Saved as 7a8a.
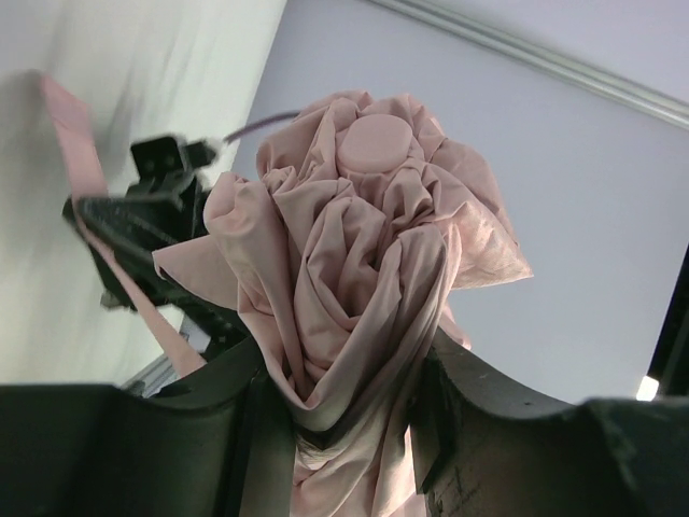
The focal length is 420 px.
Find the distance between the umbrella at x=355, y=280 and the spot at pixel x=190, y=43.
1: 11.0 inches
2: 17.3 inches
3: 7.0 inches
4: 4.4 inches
2
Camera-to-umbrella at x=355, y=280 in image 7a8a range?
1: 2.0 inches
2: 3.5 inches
2
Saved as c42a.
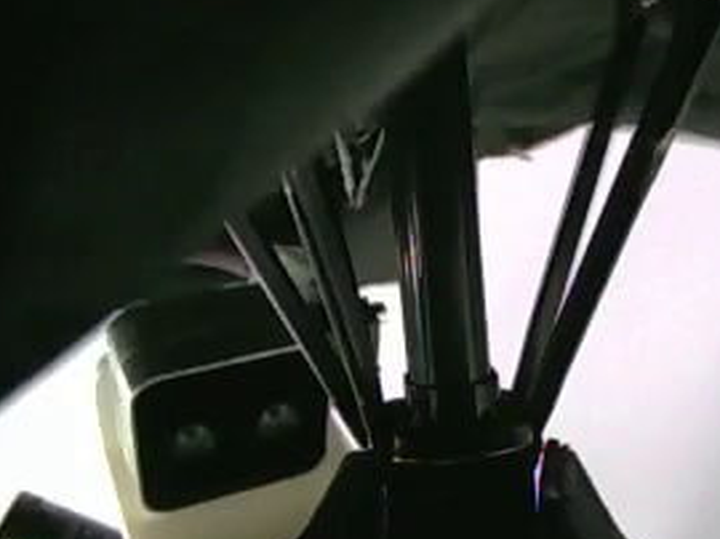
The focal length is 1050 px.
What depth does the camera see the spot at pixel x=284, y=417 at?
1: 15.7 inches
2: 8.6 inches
2
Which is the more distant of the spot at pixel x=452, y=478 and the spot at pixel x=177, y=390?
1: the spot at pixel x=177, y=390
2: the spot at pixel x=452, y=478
1
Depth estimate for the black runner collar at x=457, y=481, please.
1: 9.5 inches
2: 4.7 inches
2
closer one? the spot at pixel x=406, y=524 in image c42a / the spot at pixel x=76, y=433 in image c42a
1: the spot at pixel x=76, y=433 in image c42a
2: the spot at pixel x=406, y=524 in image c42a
2
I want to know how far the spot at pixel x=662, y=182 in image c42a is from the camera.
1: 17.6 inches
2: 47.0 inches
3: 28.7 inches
3
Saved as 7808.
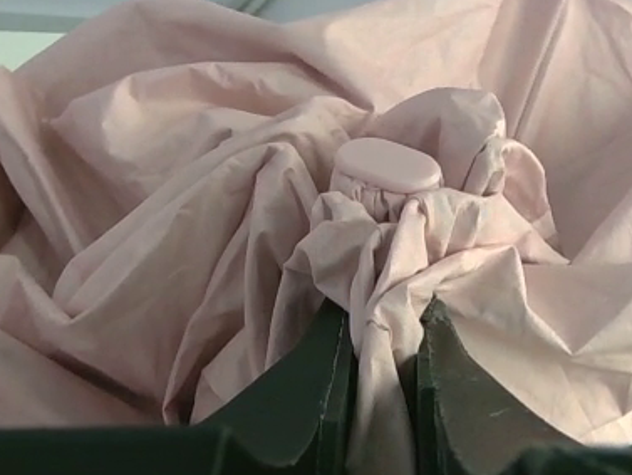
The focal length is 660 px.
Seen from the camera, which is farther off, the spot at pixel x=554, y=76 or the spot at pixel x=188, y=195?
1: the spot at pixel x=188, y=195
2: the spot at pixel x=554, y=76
2
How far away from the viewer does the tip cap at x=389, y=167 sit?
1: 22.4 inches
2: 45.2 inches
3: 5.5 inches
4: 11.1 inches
3
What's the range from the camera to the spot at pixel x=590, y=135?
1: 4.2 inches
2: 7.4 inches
2
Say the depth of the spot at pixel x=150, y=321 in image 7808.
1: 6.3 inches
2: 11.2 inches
1
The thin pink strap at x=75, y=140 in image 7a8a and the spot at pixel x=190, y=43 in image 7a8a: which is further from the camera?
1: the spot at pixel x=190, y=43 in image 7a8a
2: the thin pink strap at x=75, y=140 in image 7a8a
1
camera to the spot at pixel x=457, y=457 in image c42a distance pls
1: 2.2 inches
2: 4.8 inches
2
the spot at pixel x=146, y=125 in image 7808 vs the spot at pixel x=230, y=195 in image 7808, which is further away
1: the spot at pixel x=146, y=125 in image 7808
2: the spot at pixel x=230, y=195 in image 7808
1
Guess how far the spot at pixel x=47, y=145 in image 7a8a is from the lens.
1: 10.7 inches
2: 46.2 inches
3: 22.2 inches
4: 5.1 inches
1
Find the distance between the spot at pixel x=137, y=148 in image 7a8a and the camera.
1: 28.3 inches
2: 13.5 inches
2
